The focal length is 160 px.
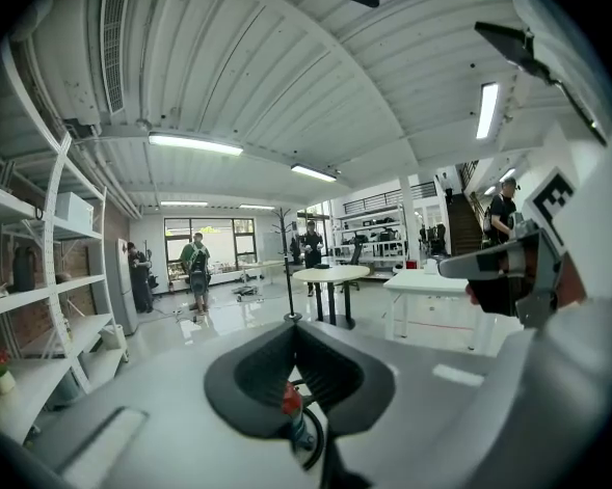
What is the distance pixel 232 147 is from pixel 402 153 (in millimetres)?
3327

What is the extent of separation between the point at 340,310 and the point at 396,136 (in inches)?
124.18

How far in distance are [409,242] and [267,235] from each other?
15.141 feet

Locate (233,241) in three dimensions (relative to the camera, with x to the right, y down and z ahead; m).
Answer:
(-2.566, -0.118, 5.196)

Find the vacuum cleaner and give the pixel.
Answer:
(292, 414)

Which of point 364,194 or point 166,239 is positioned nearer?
point 166,239

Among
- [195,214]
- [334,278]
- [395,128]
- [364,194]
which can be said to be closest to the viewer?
[334,278]

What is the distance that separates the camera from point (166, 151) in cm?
175.6

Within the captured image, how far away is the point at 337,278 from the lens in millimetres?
1548

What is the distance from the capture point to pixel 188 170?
2.495 m

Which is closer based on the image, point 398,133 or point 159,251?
point 398,133

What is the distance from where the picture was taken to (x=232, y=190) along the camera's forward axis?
12.407 ft

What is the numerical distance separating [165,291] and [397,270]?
6.519 metres

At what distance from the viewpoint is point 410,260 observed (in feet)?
11.548

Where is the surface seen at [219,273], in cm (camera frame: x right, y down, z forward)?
(-300.4, 101.6, 495.9)

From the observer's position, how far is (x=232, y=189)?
378.1cm

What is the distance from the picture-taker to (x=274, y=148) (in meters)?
2.486

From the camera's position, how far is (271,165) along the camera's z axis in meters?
3.044
